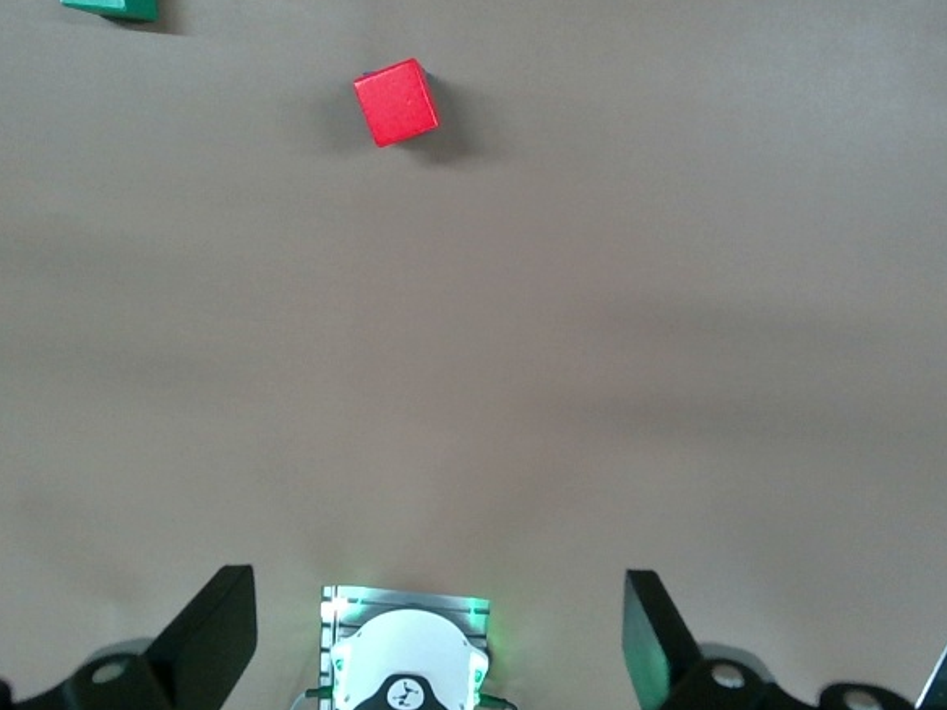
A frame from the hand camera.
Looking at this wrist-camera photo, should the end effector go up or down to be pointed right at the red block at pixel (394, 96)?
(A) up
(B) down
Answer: (A) up
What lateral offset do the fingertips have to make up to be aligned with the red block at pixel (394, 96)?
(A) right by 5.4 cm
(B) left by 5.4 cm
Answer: (B) left by 5.4 cm
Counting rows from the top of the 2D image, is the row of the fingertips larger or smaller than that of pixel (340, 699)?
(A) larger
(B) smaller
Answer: (B) smaller
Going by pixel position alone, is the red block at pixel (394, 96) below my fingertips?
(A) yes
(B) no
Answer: (B) no
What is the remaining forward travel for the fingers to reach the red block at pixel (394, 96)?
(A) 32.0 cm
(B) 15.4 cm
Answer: (A) 32.0 cm
